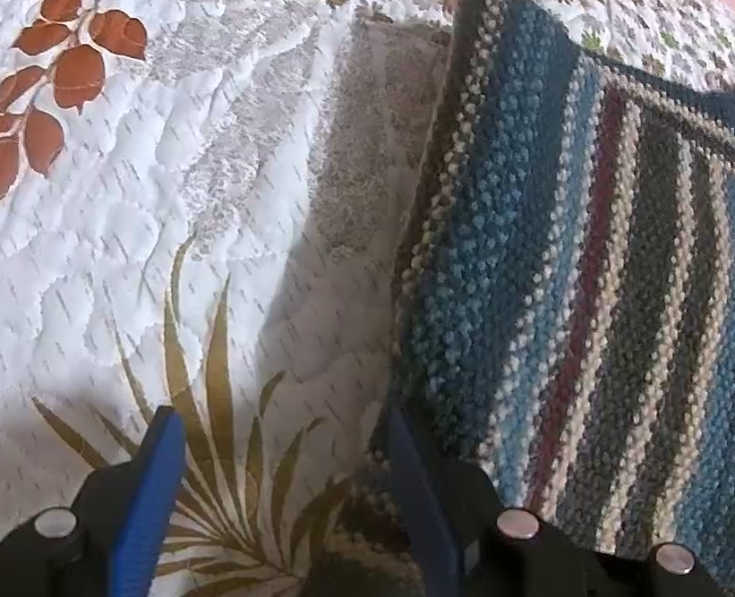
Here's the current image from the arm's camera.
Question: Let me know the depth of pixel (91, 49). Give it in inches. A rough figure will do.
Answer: 7 in

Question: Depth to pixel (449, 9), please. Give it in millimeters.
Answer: 205 mm

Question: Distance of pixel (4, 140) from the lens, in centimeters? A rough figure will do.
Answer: 15 cm

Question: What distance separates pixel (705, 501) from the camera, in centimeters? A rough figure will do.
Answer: 14 cm

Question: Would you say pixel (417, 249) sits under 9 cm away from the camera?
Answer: no

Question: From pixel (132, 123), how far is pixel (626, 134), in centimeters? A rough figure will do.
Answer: 17 cm

